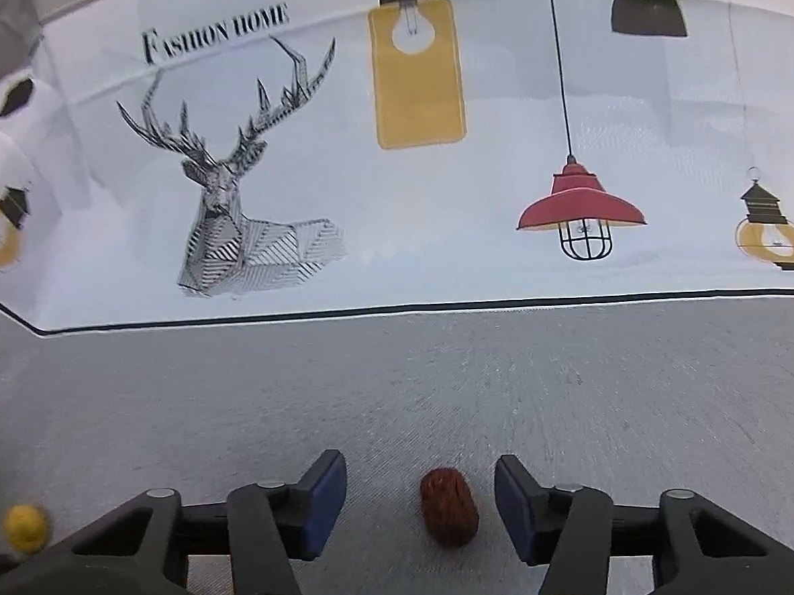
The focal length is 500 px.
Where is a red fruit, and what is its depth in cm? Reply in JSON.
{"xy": [450, 512], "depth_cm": 19.0}
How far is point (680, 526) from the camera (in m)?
0.076
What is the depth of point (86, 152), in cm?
36.0
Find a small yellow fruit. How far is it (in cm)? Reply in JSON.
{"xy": [24, 522], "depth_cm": 19.4}
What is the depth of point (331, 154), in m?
0.331
